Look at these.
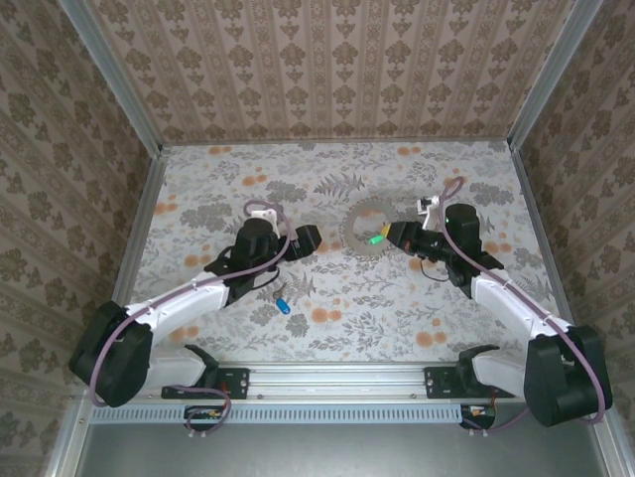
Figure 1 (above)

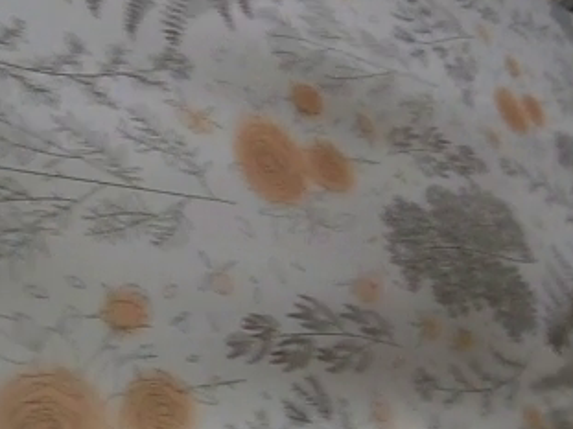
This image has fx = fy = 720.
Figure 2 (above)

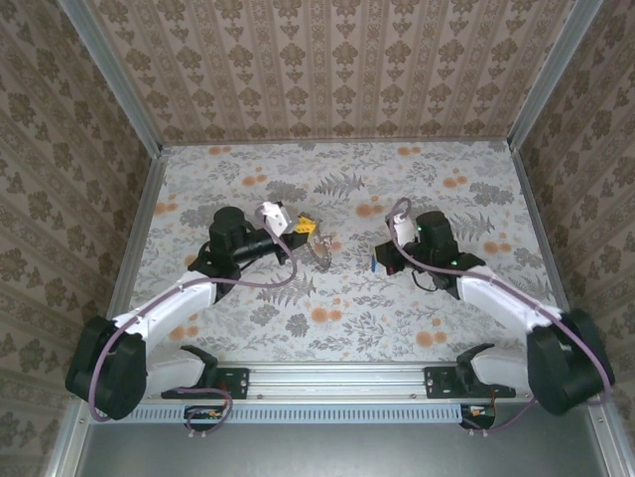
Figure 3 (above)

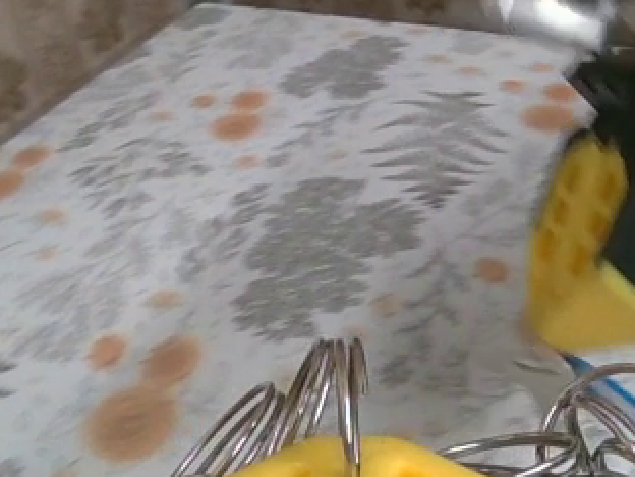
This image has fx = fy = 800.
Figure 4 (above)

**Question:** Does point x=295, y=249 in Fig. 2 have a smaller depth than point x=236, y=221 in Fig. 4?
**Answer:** Yes

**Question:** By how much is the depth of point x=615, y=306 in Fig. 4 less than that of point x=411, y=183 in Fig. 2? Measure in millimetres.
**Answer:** 192

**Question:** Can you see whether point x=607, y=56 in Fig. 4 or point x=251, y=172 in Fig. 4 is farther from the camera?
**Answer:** point x=251, y=172 in Fig. 4

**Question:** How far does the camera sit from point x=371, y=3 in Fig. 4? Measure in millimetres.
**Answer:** 805

